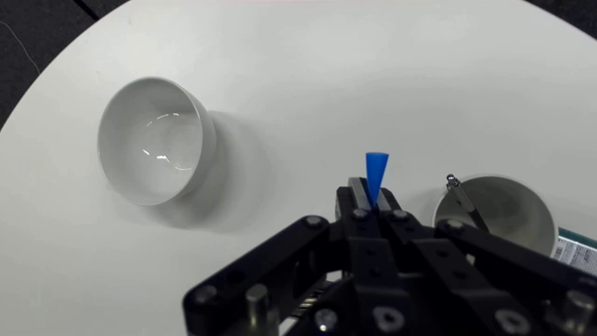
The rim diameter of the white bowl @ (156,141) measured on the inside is 14 centimetres.
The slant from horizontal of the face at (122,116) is 65 deg.
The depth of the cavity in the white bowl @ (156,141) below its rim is 7 centimetres.
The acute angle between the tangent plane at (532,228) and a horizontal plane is 87 deg.
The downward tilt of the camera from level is 74 deg.
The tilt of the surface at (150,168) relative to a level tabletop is 53 deg.
